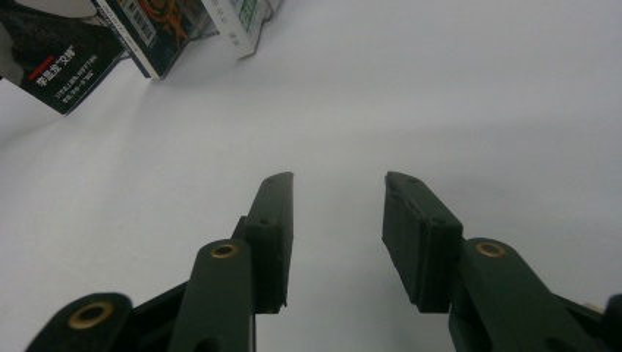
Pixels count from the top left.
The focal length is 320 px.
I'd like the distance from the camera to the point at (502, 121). Its depth is about 5.6 in.
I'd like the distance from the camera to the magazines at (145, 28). Its depth is about 10.2 in.
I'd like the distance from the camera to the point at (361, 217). Its depth is about 5.6 in.
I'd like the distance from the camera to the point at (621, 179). Its depth is about 4.5 in.
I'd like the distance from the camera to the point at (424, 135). Its depth is about 6.0 in.
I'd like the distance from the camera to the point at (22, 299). Its depth is about 7.5 in.
